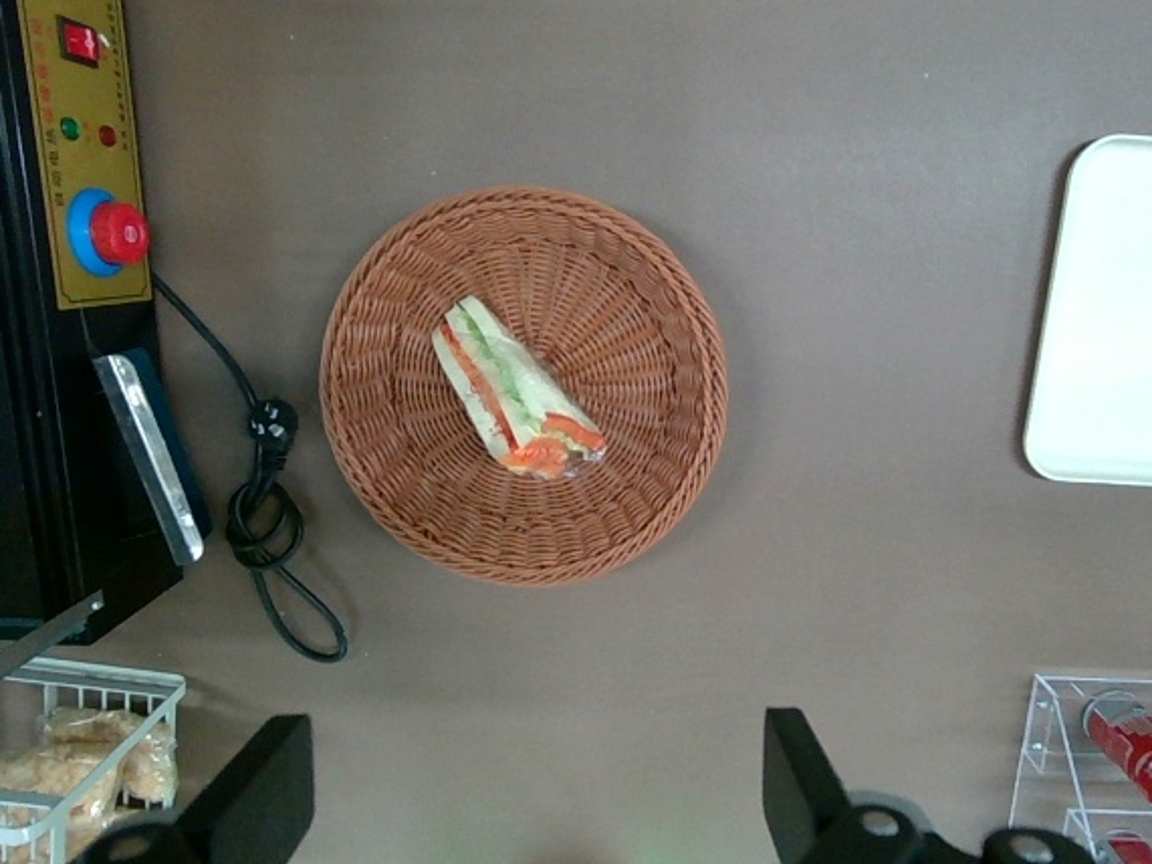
Give a pixel on the wicker basket, and its distance along the optical axis in m.

(646, 303), 0.588 metres

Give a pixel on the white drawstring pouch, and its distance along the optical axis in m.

I don't see any white drawstring pouch in this image.

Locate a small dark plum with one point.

I don't see any small dark plum in this image.

